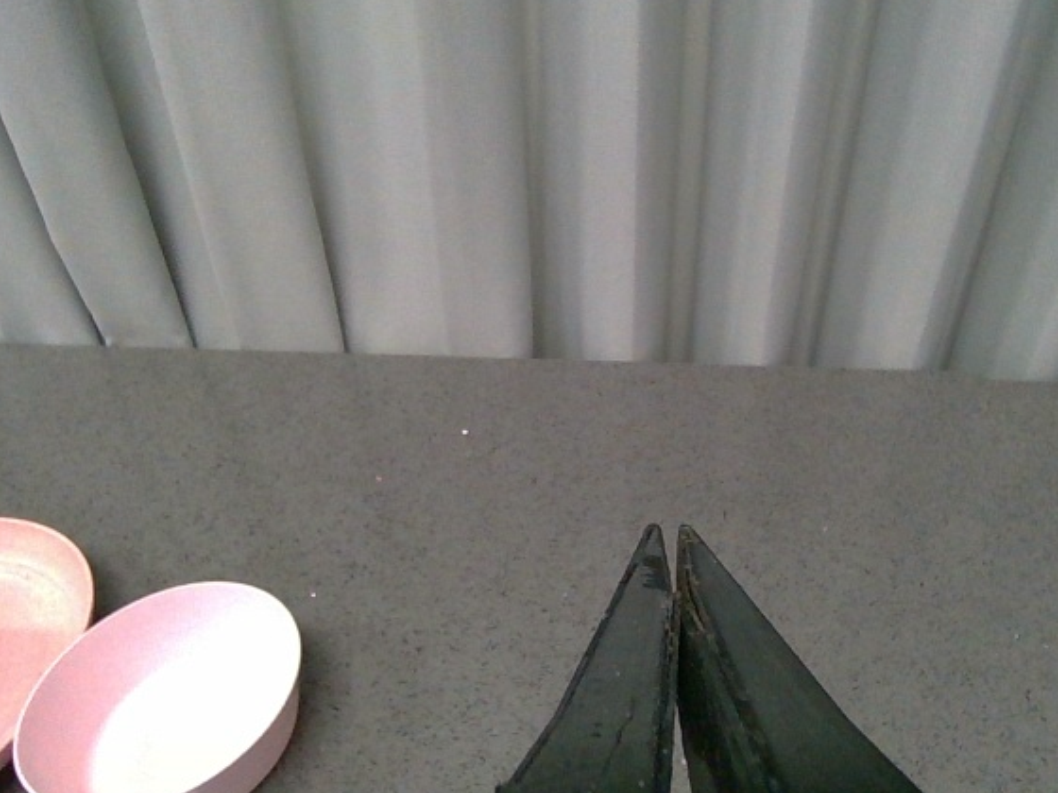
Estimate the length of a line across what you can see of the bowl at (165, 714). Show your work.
Physical size ≈ 12.4 cm
Edges: (29, 700), (297, 700)
Size in pixels = 297 − 29 = 268 px
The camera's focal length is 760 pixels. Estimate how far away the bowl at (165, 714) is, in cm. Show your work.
Depth = focal length × physical size / size in pixels = 760 × 12.4 / 268 = 35.2 cm
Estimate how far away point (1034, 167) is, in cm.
60.7
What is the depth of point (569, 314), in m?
0.697
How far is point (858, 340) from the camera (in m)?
0.698
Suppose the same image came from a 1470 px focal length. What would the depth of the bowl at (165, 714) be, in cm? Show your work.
Depth = focal length × physical size / size in pixels = 1470 × 12.4 / 268 = 68.0 cm
